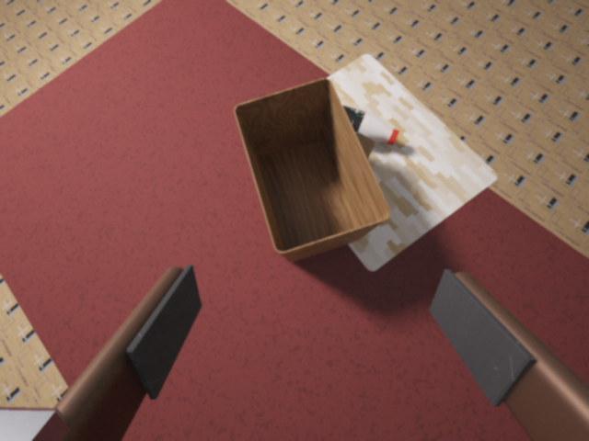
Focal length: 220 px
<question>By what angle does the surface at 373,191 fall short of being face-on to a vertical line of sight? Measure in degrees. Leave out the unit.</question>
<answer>90</answer>
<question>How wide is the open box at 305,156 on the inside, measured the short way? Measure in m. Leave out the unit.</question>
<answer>0.153</answer>
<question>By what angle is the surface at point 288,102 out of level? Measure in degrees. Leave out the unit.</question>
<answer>90</answer>
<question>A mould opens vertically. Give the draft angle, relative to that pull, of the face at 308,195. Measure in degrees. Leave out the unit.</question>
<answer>90</answer>
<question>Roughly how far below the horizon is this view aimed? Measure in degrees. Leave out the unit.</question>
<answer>75</answer>
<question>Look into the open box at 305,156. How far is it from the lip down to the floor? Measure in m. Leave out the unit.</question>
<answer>0.163</answer>
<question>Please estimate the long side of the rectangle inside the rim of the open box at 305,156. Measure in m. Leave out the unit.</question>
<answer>0.235</answer>
